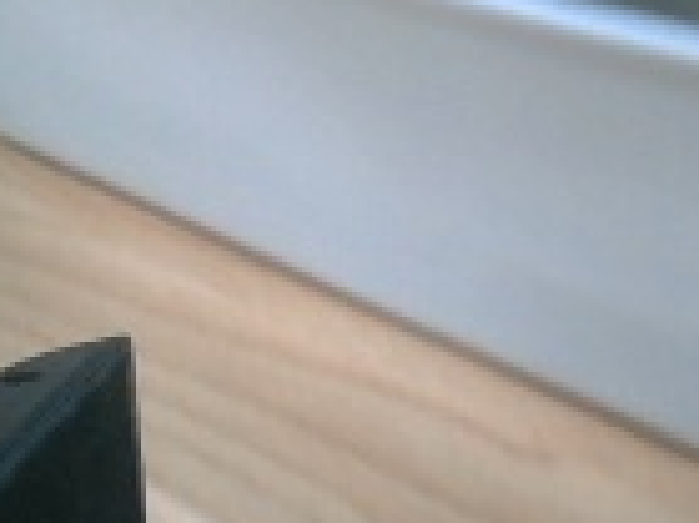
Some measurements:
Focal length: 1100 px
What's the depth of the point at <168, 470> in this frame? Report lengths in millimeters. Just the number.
204

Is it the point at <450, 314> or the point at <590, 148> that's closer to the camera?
point at <590, 148>

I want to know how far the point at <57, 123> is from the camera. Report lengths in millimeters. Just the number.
241

